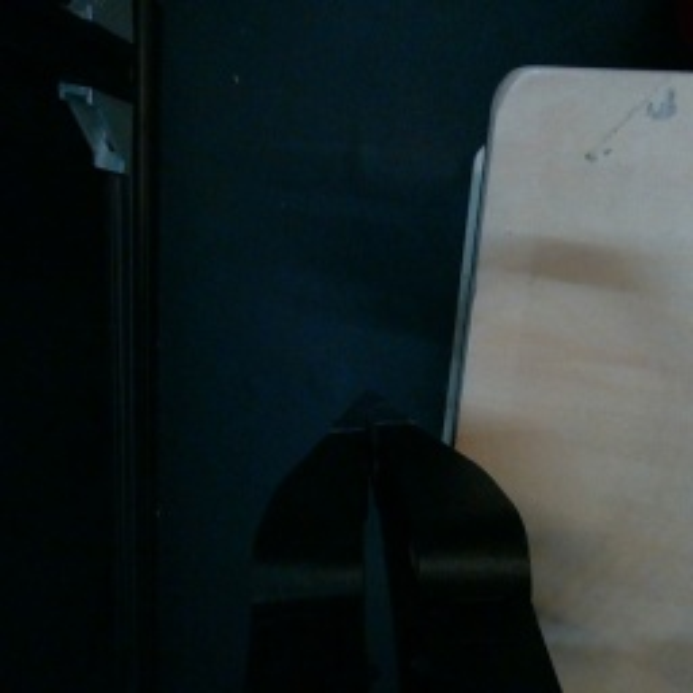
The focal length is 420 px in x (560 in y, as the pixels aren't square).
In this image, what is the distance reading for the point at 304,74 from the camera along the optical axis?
248 millimetres

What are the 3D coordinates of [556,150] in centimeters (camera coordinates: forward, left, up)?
(10.6, -5.3, 3.8)

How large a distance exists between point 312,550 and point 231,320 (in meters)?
0.225

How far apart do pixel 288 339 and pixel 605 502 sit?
7.71 inches

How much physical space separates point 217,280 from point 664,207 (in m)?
0.241

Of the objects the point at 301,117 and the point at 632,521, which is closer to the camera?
the point at 632,521

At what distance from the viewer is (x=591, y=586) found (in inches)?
4.73

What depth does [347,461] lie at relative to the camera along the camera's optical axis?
0.321ft

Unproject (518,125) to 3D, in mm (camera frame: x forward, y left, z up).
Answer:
(108, -44, 43)

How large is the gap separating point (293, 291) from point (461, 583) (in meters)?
0.213

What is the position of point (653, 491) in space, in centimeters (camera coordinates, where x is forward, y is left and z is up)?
(11.2, -8.3, -2.9)

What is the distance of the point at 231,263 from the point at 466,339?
0.195m

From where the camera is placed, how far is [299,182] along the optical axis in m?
0.258

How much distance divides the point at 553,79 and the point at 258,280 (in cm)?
20.1

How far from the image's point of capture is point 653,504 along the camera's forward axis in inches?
4.44

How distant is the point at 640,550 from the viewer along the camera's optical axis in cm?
11.6

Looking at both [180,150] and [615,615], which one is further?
[180,150]

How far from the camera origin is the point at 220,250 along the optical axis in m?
0.276

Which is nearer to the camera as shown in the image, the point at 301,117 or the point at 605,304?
the point at 605,304

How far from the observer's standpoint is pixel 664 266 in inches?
4.08

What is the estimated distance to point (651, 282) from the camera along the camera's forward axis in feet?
0.344
